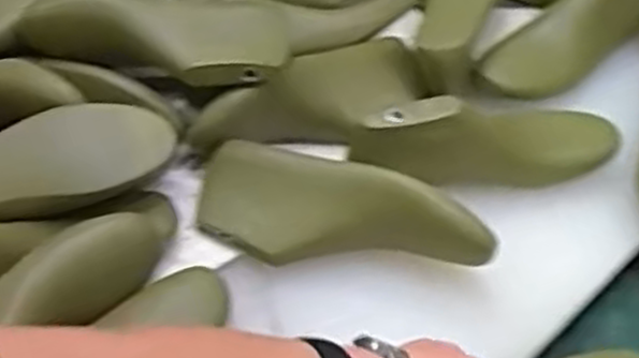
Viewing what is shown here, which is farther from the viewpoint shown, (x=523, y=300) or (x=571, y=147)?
(x=571, y=147)

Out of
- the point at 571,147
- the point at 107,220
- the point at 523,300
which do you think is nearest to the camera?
the point at 107,220

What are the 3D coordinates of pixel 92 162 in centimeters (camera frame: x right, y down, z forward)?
(-18.9, -1.4, 69.3)

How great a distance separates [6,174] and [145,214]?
119 millimetres

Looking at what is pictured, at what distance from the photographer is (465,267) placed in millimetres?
727

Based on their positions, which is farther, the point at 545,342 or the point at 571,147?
the point at 571,147

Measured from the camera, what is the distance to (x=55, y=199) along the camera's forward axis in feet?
2.223

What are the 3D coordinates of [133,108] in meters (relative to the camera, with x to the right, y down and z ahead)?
(-0.160, -0.061, 0.718)

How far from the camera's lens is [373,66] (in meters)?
0.855

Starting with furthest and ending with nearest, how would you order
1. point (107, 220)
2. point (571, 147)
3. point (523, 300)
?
point (571, 147) → point (523, 300) → point (107, 220)

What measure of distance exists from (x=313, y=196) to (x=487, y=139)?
0.571 ft

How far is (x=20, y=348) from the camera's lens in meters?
0.352

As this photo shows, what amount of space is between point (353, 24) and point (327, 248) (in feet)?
0.844

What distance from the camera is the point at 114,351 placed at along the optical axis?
15.20 inches

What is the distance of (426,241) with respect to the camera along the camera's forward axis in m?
0.720

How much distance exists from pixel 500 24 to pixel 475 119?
274 mm

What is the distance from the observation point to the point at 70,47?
0.788 metres

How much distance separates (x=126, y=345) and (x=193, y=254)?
34.3 centimetres

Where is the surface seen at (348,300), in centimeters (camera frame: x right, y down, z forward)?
(2.4, 10.2, 71.5)

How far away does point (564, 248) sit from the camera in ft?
2.528

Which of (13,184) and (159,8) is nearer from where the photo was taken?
(13,184)

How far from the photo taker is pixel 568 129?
0.816 metres

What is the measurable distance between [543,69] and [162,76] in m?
0.398
